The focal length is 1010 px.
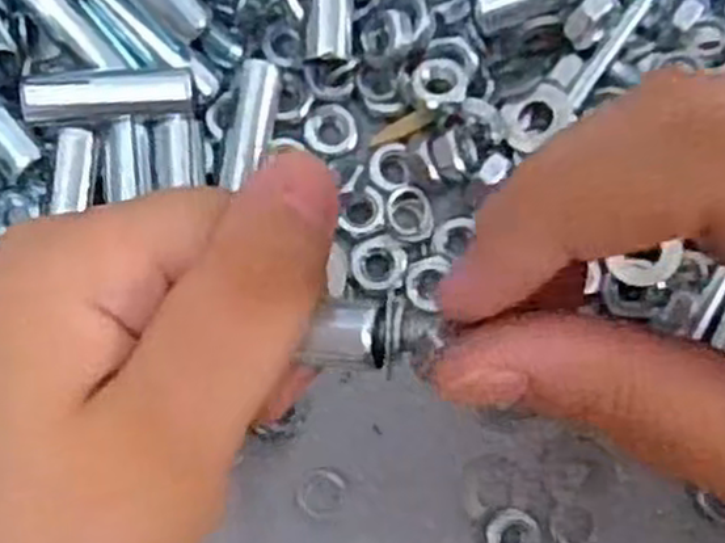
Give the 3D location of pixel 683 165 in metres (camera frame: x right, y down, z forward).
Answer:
(0.041, -0.014, 0.140)

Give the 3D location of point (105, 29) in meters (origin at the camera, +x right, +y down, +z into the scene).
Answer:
(-0.061, -0.057, 0.237)

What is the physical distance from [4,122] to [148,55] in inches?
1.56

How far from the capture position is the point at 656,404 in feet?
0.51

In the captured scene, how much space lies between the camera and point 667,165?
0.14m

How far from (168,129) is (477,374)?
11.0cm

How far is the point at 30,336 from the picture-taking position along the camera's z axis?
6.13 inches

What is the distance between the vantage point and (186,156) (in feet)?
0.76

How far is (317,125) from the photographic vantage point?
0.816ft

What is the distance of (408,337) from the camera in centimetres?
16.5

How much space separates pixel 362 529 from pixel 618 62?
0.13 meters

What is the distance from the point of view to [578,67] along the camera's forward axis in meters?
0.25

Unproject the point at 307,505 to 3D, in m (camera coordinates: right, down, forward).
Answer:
(-0.013, 0.055, 0.233)

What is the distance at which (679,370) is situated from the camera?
157mm

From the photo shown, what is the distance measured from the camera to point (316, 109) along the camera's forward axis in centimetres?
25.1
